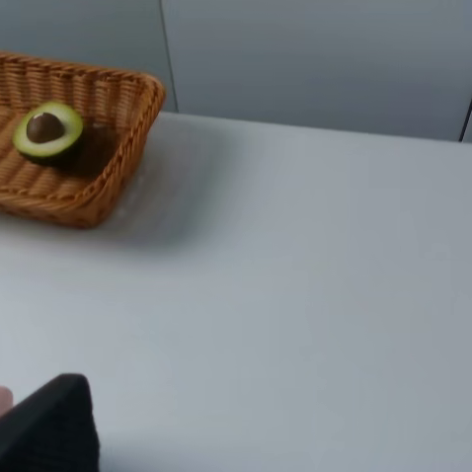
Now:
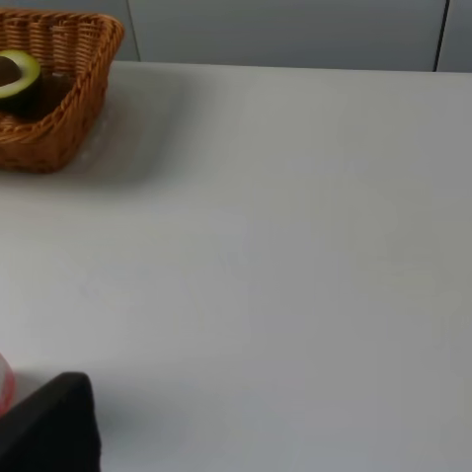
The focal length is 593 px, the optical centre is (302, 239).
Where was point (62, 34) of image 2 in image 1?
[105, 89]
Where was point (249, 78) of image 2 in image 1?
[280, 137]
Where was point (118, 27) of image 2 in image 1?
[160, 89]
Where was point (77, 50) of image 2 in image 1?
[118, 105]
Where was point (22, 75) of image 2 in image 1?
[65, 132]
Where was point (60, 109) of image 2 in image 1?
[102, 177]
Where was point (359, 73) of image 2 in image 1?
[387, 138]
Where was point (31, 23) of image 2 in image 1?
[75, 76]
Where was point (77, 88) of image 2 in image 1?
[119, 155]
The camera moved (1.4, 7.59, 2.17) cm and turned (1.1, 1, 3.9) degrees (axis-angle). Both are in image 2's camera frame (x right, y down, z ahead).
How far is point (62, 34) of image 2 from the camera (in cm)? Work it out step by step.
Same point in image 1: (105, 89)
Lens distortion: small
Corrected for the turn = (105, 89) rotated by (-1.1, -1, -3.9) degrees = (85, 114)
Parallax in y = 114 - 34 = 80 px
Pixels from centre = 114 - 239 = -125 px
Depth = (focal length × move down - pixels from centre × move ahead) / parallax = (593 × 7.59 - (-125) × 2.17) / 80 = (4500.87 - (-271.25)) / 80 = 4772.12 / 80 = 59.7 cm
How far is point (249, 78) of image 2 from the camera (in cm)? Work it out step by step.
Same point in image 1: (280, 137)
Lens distortion: small
Corrected for the turn = (280, 137) rotated by (-1.1, -1, -3.9) degrees = (263, 151)
Parallax in y = 151 - 78 = 73 px
Pixels from centre = 151 - 239 = -88 px
Depth = (focal length × move down - pixels from centre × move ahead) / parallax = (593 × 7.59 - (-88) × 2.17) / 73 = (4500.87 - (-190.96)) / 73 = 4691.83 / 73 = 64.3 cm
